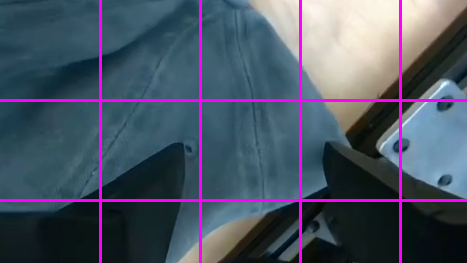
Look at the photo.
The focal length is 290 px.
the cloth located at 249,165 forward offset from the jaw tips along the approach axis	0.025 m
